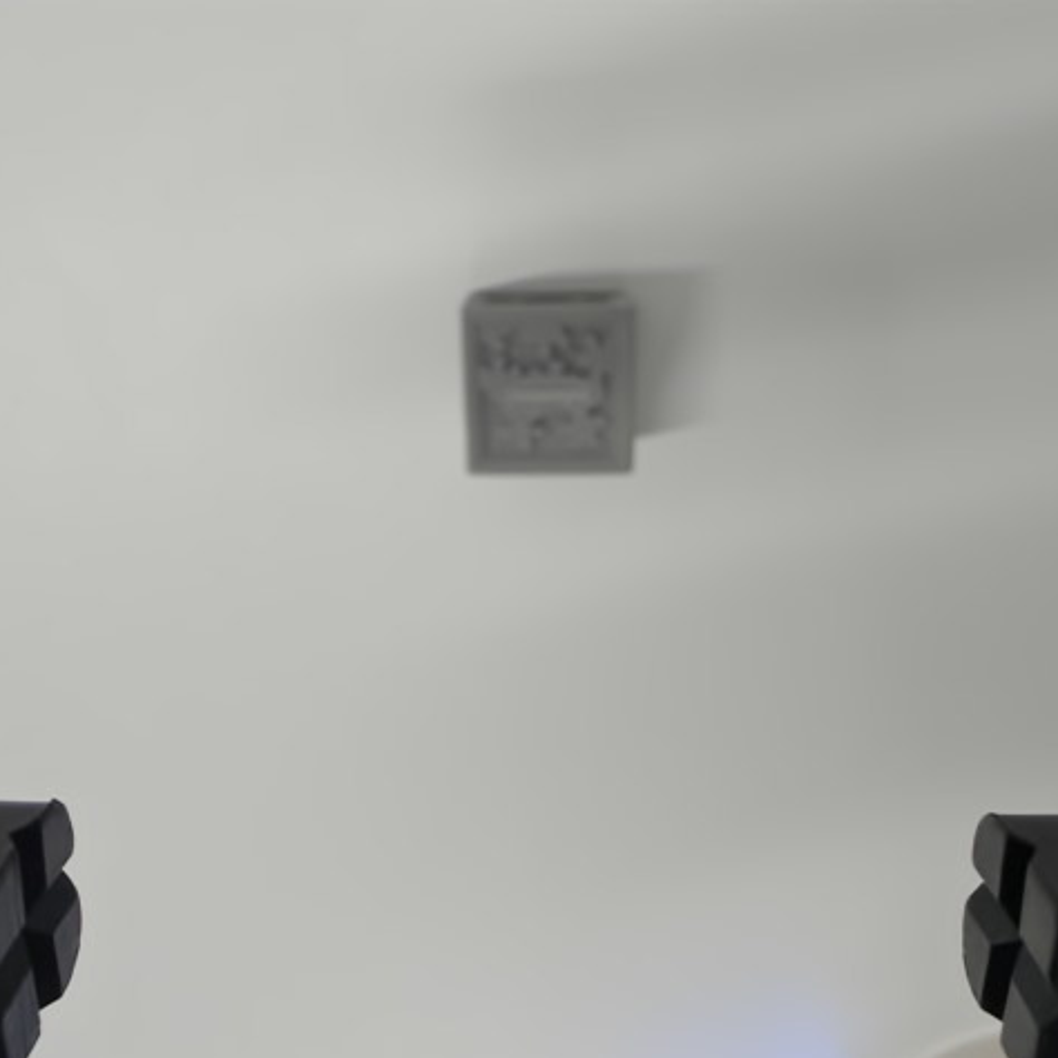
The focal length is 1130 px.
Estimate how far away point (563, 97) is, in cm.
38.3
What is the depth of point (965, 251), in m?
0.40
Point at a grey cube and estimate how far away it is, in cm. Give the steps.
Pixel: (550, 351)
Edges: (467, 380), (632, 380)
Size in the image = 632 - 467 = 165 px
True size ≈ 5.2 cm
Distance from the camera = focal length * true size / size in the image = 1130 * 5.2 / 165 = 35.6 cm
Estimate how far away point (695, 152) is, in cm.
38.7
